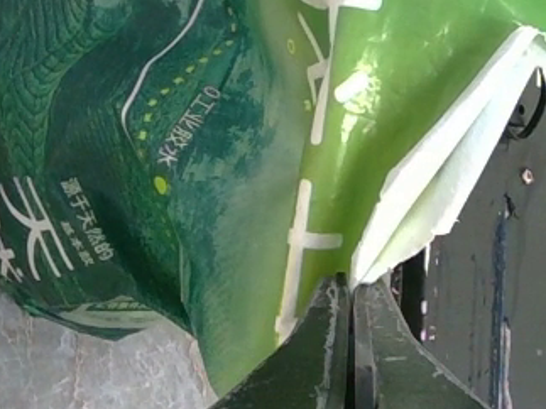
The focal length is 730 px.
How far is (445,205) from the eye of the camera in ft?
0.450

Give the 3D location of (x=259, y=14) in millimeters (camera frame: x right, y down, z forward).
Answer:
(-3, -42, 161)

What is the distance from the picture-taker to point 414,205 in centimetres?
13.8

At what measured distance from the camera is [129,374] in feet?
1.023

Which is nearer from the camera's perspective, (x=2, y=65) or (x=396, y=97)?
(x=396, y=97)

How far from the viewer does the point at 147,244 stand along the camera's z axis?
7.67 inches

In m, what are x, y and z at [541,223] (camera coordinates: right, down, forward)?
(0.171, 0.012, 0.449)

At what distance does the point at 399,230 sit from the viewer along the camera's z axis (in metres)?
0.138

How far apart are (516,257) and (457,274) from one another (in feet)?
0.160

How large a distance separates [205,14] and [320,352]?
10.3 cm

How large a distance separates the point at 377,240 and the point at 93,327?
0.172 meters

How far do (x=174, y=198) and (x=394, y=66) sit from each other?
2.55 inches

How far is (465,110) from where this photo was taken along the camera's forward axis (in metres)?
0.133

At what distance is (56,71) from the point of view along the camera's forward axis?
22.0 centimetres

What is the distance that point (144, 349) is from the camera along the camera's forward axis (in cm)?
31.6

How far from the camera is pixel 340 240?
0.140 meters

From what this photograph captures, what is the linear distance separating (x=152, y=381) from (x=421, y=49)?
0.221 metres

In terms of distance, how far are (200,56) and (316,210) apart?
0.058 m

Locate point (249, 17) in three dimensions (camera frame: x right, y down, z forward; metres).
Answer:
(-0.005, -0.042, 0.164)

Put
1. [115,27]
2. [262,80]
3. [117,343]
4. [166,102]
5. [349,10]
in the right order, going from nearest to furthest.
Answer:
[349,10]
[262,80]
[166,102]
[115,27]
[117,343]

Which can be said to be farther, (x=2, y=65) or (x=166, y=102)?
(x=2, y=65)

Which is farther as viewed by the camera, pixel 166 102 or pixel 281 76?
pixel 166 102

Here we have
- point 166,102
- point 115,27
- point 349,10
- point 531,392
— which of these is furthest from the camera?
point 531,392
